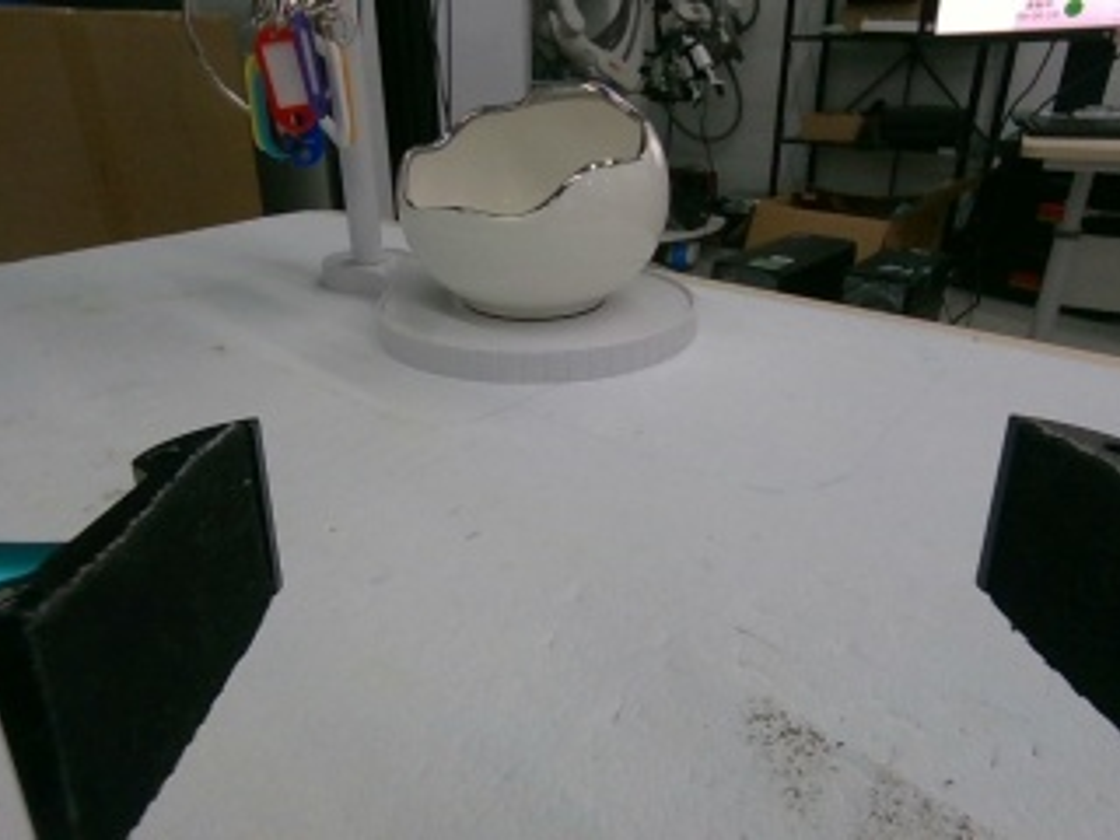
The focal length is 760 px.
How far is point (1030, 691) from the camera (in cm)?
16.7
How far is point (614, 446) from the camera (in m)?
0.275
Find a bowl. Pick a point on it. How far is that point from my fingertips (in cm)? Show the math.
Where the fingertips would meet: pixel (604, 478), depth ≈ 11.2 cm
Bowl: pixel (565, 229), depth ≈ 32.1 cm
Forward = object depth − fingertip depth = 32.1 − 11.2 = 20.9 cm
Right of the fingertips ≈ 0.0 cm
Down from the fingertips ≈ -9.0 cm
Total distance = √(forward² + right² + down²) = √(20.9² + 0.0² + (-9.0)²) = 22.8 cm
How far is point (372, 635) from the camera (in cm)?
18.8
